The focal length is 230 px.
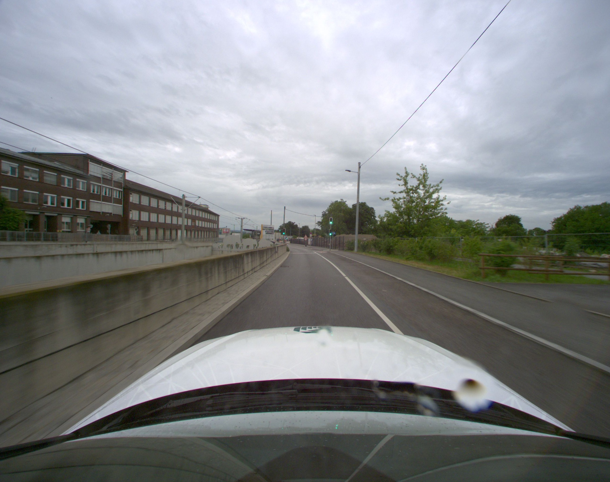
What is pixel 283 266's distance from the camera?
1330 centimetres

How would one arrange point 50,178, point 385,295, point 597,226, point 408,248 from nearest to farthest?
point 385,295 → point 408,248 → point 50,178 → point 597,226

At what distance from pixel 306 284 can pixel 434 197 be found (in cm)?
3367

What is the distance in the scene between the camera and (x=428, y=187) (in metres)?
34.3

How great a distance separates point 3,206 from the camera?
111 feet

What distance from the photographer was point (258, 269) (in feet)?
34.9

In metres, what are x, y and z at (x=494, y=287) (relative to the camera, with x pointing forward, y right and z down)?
(7.08, 5.75, 1.47)

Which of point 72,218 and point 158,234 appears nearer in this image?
point 72,218

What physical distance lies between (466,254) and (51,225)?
62252 millimetres

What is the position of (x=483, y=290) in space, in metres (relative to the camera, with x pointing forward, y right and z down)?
(6.61, 5.06, 1.46)

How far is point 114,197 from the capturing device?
181 ft

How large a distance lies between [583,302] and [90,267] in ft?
64.0

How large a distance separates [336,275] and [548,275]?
7719 millimetres

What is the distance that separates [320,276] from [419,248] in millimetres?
10171

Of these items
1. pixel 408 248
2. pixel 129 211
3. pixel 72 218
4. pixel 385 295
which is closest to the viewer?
pixel 385 295

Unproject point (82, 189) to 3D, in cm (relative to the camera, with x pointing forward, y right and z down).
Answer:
(4662, -4632, -1016)

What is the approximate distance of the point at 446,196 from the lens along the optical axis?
108ft

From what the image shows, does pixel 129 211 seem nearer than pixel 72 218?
No

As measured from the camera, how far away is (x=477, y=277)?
887cm

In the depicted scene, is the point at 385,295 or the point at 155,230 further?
the point at 155,230

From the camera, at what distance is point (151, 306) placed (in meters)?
3.40

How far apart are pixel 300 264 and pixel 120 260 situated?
37.1 feet

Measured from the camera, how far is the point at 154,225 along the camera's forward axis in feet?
226
